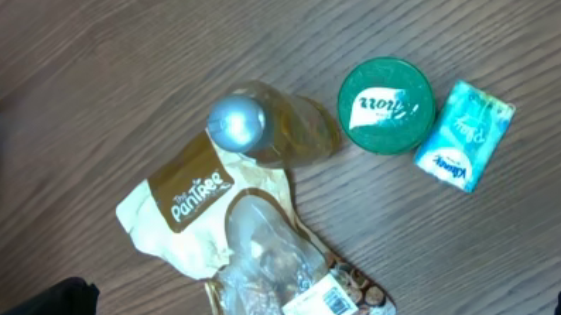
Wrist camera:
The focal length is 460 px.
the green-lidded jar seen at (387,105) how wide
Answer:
About 6.3cm.
